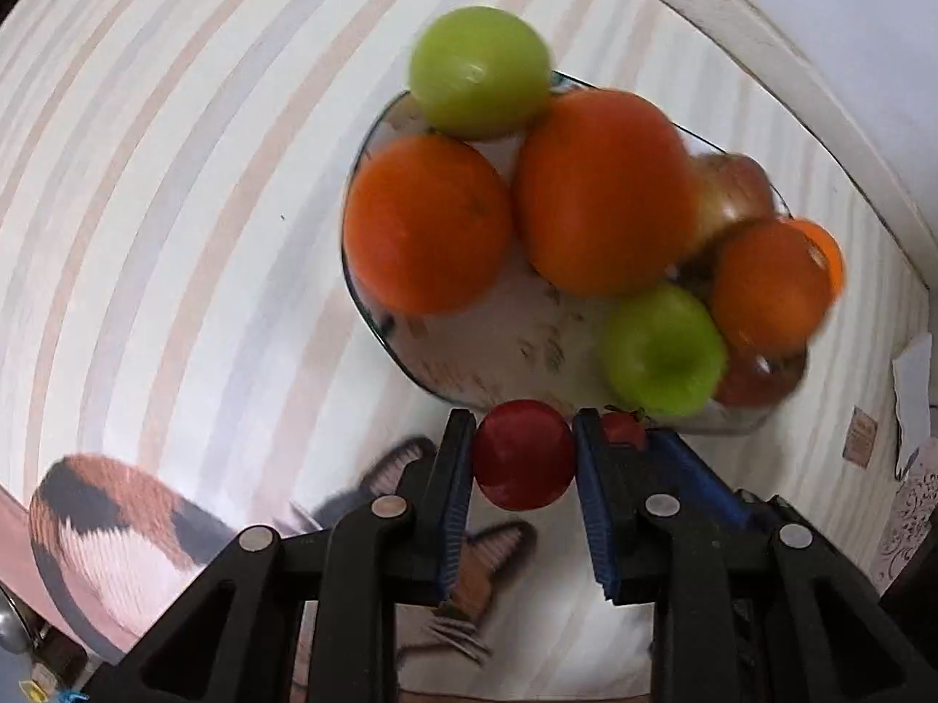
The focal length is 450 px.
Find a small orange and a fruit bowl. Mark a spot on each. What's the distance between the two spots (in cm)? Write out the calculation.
Small orange: pixel (426, 213), depth: about 13.2 cm
Fruit bowl: pixel (527, 340), depth: about 19.9 cm
Gap across the image: about 5.4 cm
Depth gap = 19.9 - 13.2 = 6.7 cm
Straight-line distance = sqrt(gap across the image^2 + depth gap^2) = sqrt(5.4^2 + 6.7^2) = 8.6 cm
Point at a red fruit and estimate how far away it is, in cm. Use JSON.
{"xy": [523, 446], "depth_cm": 10.4}
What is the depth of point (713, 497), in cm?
14.0
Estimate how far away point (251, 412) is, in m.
0.163
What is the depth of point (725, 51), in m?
0.281
